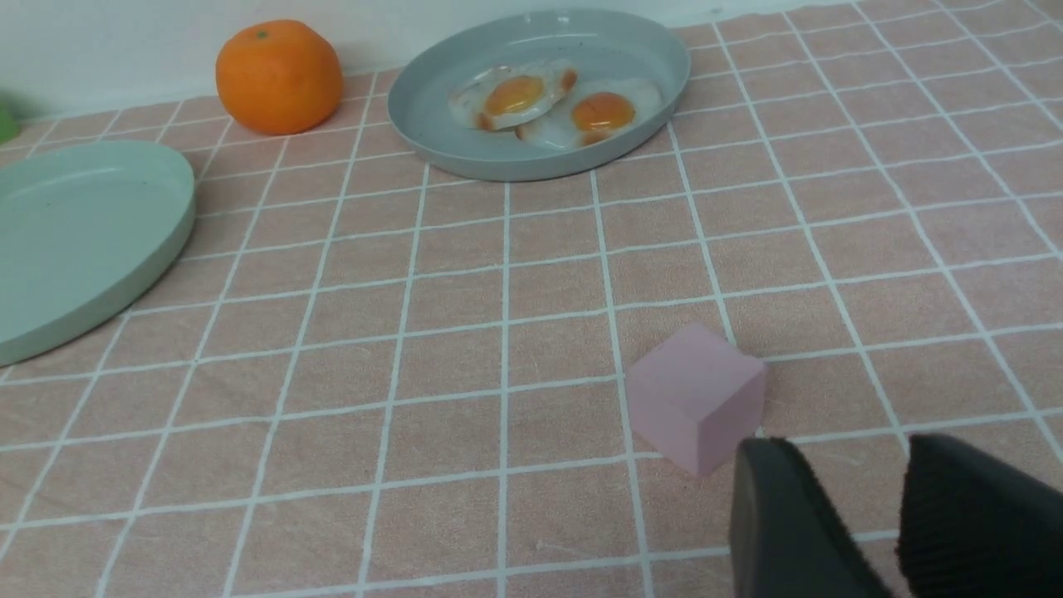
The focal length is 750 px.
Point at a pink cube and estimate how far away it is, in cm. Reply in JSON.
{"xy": [695, 383], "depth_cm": 25.3}
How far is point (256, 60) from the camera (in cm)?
46.1
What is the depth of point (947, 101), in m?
0.414
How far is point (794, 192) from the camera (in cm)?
37.6
